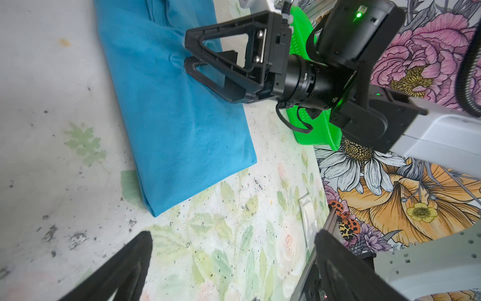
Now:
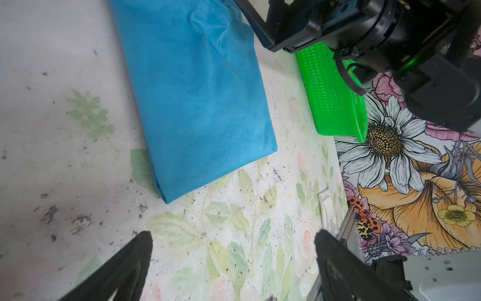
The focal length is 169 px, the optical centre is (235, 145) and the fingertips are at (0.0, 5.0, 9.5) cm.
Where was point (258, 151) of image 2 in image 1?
[239, 164]
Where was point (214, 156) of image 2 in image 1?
[197, 171]
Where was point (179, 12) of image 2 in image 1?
[162, 53]
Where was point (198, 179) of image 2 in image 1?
[183, 193]
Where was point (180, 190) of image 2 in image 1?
[167, 204]
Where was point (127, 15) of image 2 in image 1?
[118, 55]
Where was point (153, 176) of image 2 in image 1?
[142, 193]
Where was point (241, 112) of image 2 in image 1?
[220, 130]
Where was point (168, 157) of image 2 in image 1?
[155, 175]
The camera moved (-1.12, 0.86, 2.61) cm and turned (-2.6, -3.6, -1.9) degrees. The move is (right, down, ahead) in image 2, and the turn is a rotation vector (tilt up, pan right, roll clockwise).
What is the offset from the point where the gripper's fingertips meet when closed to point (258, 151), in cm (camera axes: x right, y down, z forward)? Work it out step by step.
Match in image 1: (239, 164)
Lens distortion: small
With the camera's turn undone = (239, 164) rotated by (2.6, 3.6, 1.9) degrees = (249, 157)
Disparity in x = 249 - 258 = -9 px, too small to triangulate
Depth by eye ≈ 22.4 cm
Right of the camera = (x - centre x) * depth / focal length = (258 - 235) * 22.4 / 169 = 3.0 cm
Down from the camera = (y - centre y) * depth / focal length = (151 - 145) * 22.4 / 169 = 0.8 cm
Offset = (right, down, depth) - fingertips = (3.0, 0.8, 22.4) - (0.0, 5.0, 9.5) = (3.0, -4.2, 12.9) cm
Would closing now pinch that exact spot? no
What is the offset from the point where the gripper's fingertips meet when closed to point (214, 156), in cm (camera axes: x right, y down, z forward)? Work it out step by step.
Match in image 1: (197, 171)
Lens distortion: small
With the camera's turn undone = (197, 171) rotated by (2.6, 3.6, 1.9) degrees = (208, 162)
Disparity in x = 208 - 214 = -6 px, too small to triangulate
Depth by eye ≈ 17.1 cm
Right of the camera = (x - centre x) * depth / focal length = (214 - 235) * 17.1 / 169 = -2.1 cm
Down from the camera = (y - centre y) * depth / focal length = (156 - 145) * 17.1 / 169 = 1.1 cm
Offset = (right, down, depth) - fingertips = (-2.1, 1.1, 17.1) - (0.0, 5.0, 9.5) = (-2.1, -3.9, 7.6) cm
Would closing now pinch that exact spot? no
